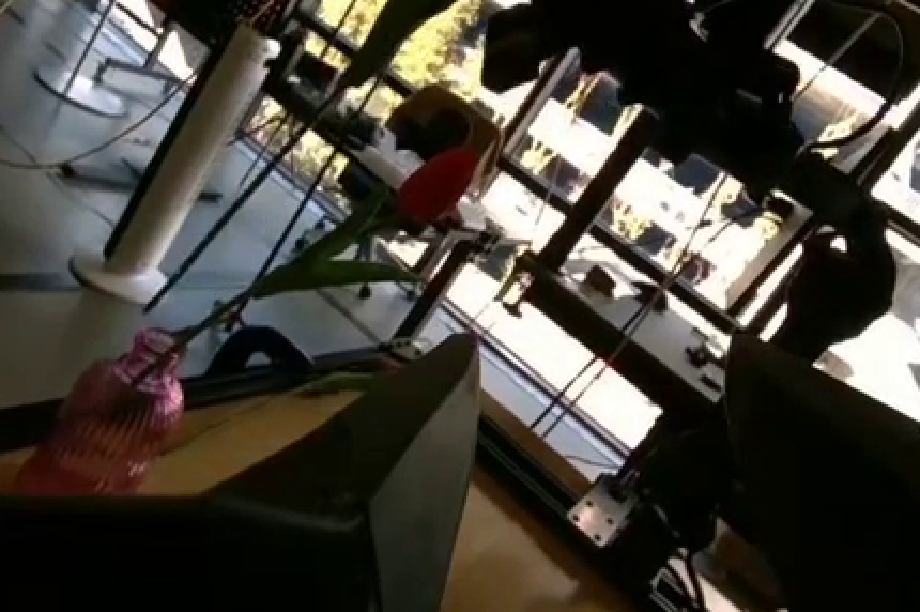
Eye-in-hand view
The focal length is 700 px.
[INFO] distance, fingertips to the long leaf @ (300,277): 288 mm
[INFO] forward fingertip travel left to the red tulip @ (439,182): 239 mm
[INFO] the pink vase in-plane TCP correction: left by 260 mm and down by 188 mm
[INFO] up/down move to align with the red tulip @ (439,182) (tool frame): down by 28 mm
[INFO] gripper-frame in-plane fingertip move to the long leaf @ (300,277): left by 131 mm and down by 80 mm
